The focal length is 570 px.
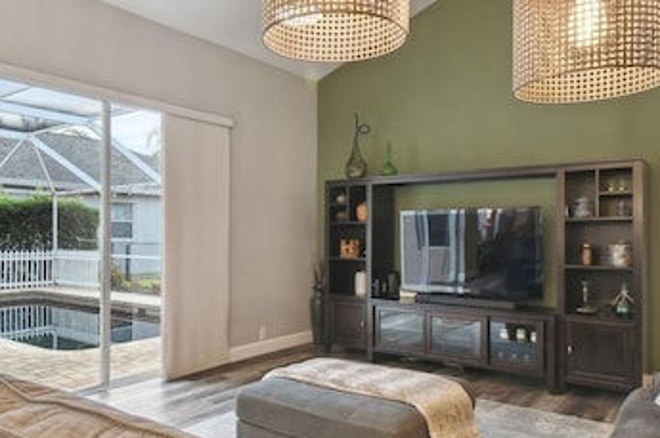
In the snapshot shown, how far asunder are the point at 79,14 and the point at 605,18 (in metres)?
3.52

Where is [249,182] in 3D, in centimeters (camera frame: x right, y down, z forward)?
(-80, -34, 547)

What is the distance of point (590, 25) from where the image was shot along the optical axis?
1.98m

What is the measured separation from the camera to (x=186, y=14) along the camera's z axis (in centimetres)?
462

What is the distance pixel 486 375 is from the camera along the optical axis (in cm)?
501

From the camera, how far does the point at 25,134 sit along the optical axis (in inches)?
157

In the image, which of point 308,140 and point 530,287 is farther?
point 308,140

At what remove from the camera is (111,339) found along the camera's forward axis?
14.1ft

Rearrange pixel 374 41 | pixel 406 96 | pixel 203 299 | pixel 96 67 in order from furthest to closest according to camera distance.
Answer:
pixel 406 96
pixel 203 299
pixel 96 67
pixel 374 41

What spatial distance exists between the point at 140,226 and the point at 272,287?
163 centimetres

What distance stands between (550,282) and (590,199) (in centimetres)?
79

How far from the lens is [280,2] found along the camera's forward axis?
2.04m

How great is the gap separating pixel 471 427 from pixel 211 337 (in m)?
2.78

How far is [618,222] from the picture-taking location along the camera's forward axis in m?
4.69

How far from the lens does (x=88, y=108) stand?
424 cm

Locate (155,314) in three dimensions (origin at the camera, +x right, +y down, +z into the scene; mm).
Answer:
(-1481, 813, 4637)

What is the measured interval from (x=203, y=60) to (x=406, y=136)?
2136mm

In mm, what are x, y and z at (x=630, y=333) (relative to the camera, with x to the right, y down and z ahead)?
(2167, 848, 4337)

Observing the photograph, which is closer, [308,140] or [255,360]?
[255,360]

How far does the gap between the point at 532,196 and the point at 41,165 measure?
160 inches

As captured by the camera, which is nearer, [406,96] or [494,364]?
[494,364]

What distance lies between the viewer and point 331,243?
19.6 ft

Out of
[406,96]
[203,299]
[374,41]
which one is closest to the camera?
[374,41]
